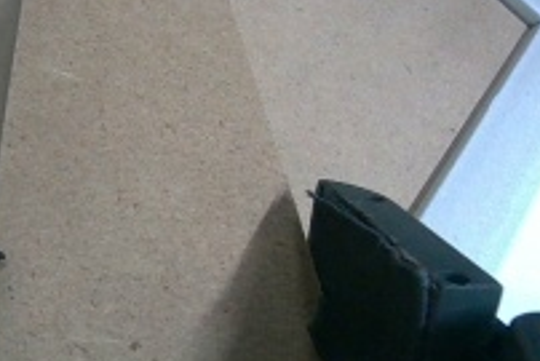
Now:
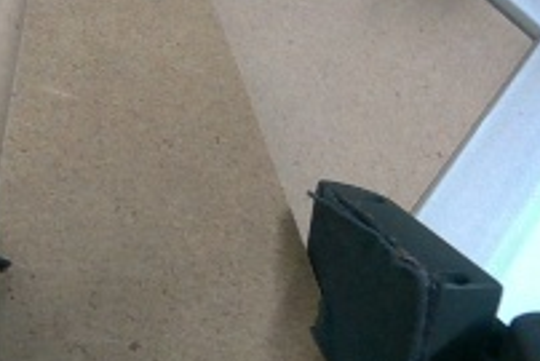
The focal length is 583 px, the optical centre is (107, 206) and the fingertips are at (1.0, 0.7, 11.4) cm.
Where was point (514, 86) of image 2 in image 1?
[519, 68]
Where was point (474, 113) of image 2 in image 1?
[481, 91]
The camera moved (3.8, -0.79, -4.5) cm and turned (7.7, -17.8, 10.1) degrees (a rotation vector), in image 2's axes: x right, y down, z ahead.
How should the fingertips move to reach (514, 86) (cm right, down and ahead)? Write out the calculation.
In image 1: (519, 68)
Lens distortion: small
Without the rotation = (519, 68) rotated by (-7.7, 17.8, -10.1) degrees = (815, 8)
Disparity in x = 815 - 514 = 301 px
Pixels from centre = 815 - 107 = 708 px
Depth = (focal length × move right - pixels from centre × move ahead) / disparity = (583 × 3.8 - 708 × (-4.5)) / 301 = (2215.4 - (-3186)) / 301 = 5401.4 / 301 = 17.9 cm
Right of the camera = (x - centre x) × depth / focal length = (514 - 107) × 17.9 / 583 = 12.5 cm
Down from the camera = (y - centre y) × depth / focal length = (86 - 206) × 17.9 / 583 = -3.7 cm
From the fingertips = (right, down, depth) - fingertips = (12.5, -3.7, 17.9) - (1.0, 0.7, 11.4) = (11.5, -4.4, 6.5) cm
Between the fingers? no
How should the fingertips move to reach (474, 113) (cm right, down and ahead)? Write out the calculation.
In image 1: (481, 91)
Lens distortion: small
Without the rotation = (481, 91) rotated by (-7.7, 17.8, -10.1) degrees = (763, 49)
Disparity in x = 763 - 474 = 289 px
Pixels from centre = 763 - 107 = 656 px
Depth = (focal length × move right - pixels from centre × move ahead) / disparity = (583 × 3.8 - 656 × (-4.5)) / 289 = (2215.4 - (-2952)) / 289 = 5167.4 / 289 = 17.9 cm
Right of the camera = (x - centre x) × depth / focal length = (474 - 107) × 17.9 / 583 = 11.3 cm
Down from the camera = (y - centre y) × depth / focal length = (113 - 206) × 17.9 / 583 = -2.9 cm
From the fingertips = (right, down, depth) - fingertips = (11.3, -2.9, 17.9) - (1.0, 0.7, 11.4) = (10.3, -3.6, 6.5) cm
Between the fingers? no
